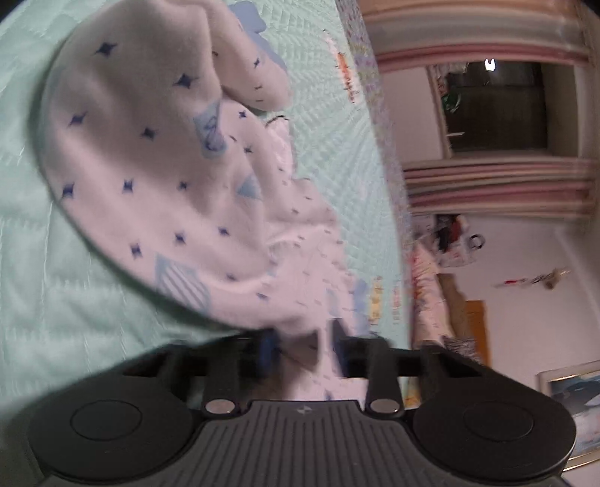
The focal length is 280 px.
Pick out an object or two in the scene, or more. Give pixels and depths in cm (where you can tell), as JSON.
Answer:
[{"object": "mint quilted bedspread", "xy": [49, 299]}, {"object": "white star-print garment", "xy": [157, 157], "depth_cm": 7.7}]

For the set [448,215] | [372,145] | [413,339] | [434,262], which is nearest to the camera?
[372,145]

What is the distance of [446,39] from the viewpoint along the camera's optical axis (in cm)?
134.4

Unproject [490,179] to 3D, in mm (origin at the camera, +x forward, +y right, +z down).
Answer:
(1924, 1592, -681)

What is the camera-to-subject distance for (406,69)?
1.66 meters

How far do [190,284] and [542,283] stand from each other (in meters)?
2.64

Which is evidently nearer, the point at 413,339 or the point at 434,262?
the point at 413,339

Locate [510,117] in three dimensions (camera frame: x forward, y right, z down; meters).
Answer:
(2.020, 2.144, -1.473)

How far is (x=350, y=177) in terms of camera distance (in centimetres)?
34.9

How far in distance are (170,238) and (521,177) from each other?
267.1cm

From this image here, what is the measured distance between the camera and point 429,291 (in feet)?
4.46

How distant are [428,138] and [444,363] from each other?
2426 mm

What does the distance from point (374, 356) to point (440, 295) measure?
58.05 inches

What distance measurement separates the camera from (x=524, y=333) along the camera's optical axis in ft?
5.02

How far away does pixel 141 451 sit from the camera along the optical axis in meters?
0.04

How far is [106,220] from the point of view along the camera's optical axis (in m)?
0.07

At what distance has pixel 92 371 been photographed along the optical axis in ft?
0.20

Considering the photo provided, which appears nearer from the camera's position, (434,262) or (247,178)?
(247,178)
